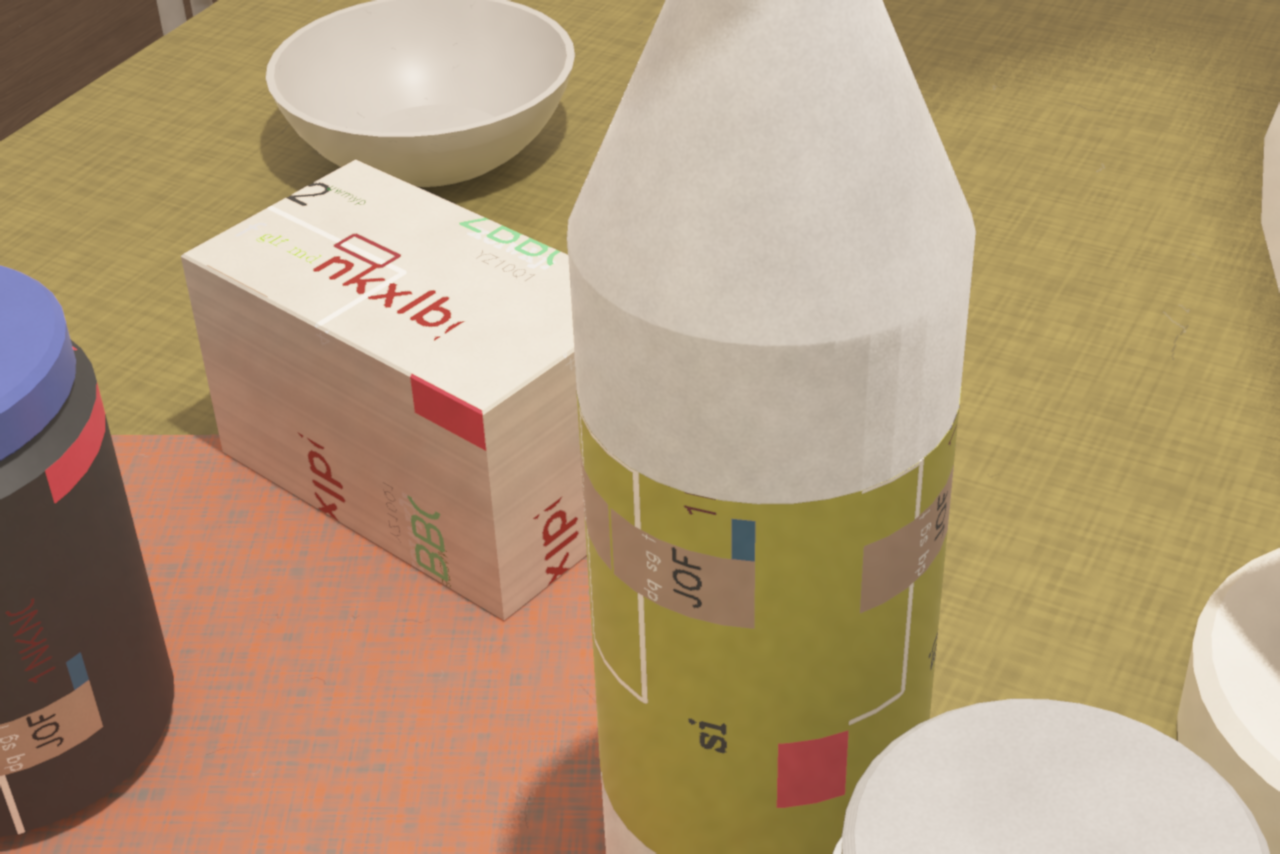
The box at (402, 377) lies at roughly 50.6cm from the camera.
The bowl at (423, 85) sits 77.4cm from the camera.
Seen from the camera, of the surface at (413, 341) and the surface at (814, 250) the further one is the surface at (413, 341).
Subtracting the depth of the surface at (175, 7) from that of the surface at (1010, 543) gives -153.3cm.
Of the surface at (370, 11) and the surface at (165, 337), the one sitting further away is the surface at (370, 11).
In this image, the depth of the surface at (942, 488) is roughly 36.6cm.
